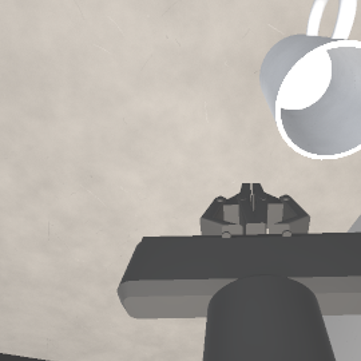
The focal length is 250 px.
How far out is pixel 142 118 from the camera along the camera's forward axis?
284 mm

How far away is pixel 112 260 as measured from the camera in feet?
1.368

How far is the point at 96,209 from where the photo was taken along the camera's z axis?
1.203 feet

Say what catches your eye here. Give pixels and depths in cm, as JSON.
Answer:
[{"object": "mug", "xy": [329, 83], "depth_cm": 21.8}]

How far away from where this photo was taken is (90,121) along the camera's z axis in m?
0.299

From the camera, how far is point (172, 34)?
0.233 metres

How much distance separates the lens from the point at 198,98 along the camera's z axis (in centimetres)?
25.9

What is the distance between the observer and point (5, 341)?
23.27 inches
